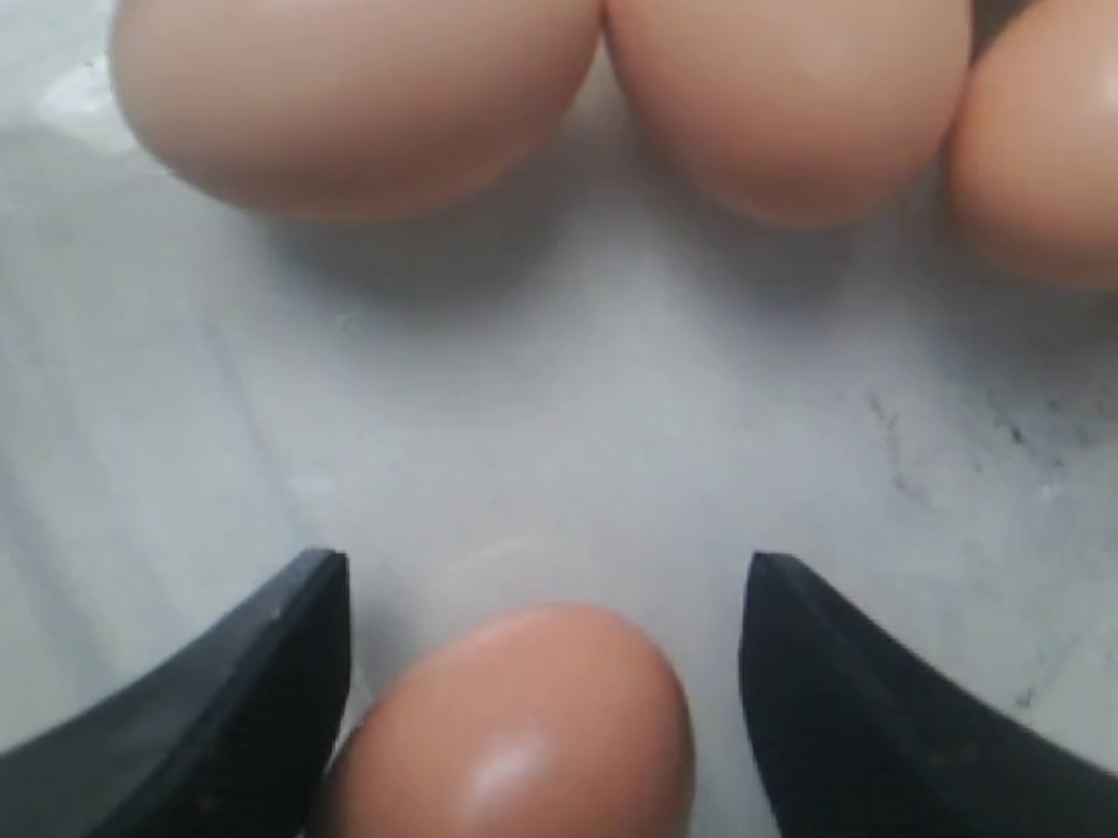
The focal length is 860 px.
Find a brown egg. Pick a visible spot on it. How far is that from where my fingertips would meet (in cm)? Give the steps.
Where the fingertips would meet: pixel (552, 610), depth: about 12.0 cm
Brown egg: pixel (545, 725), depth: about 9.0 cm
Ahead = object depth - fingertip depth = 9.0 - 12.0 = -3.0 cm
Right of the fingertips: about -0.1 cm
Down from the fingertips: about 0.4 cm
Straight-line distance = sqrt(ahead^2 + right^2 + down^2) = sqrt((-3.0)^2 + (-0.1)^2 + 0.4^2) = 3.0 cm
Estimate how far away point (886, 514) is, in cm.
14.6
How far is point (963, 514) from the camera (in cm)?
14.7
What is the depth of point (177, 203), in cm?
13.2
